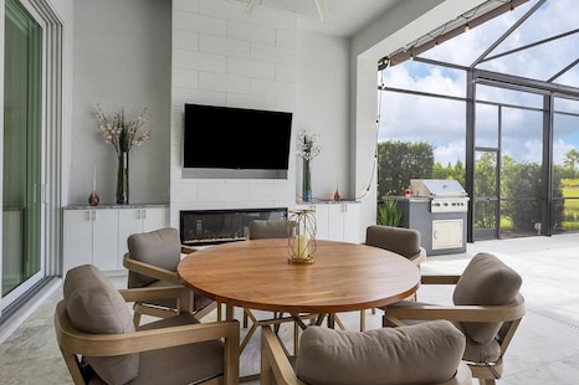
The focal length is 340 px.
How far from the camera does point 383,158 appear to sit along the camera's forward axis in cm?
572

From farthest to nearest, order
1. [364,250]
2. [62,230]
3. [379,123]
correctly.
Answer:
[379,123]
[62,230]
[364,250]

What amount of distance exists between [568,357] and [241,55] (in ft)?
13.9

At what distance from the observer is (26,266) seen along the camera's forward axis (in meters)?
3.16

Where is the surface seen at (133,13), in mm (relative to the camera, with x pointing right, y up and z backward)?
(-1929, 2228, -4122)

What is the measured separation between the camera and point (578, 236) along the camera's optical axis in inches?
279

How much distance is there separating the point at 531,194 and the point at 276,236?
635 cm

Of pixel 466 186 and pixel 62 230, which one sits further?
pixel 466 186

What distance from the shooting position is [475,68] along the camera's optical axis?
6.03 m

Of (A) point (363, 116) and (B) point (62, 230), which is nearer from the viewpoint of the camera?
(B) point (62, 230)

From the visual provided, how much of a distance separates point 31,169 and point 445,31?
5024 mm

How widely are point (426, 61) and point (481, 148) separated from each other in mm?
1908

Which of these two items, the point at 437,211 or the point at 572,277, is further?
the point at 437,211

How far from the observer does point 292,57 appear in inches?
179

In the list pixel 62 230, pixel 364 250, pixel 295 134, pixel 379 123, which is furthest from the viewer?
pixel 379 123

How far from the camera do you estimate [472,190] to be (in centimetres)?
618

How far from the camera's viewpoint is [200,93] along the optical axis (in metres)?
4.09

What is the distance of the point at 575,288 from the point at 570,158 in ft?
15.6

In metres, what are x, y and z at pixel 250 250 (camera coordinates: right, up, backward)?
(-0.25, -0.36, -2.20)

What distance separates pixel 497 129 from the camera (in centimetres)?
639

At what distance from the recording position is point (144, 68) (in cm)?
418

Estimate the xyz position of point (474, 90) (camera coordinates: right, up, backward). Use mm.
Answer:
(3320, 1857, -6088)

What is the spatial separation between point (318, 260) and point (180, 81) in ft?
9.86
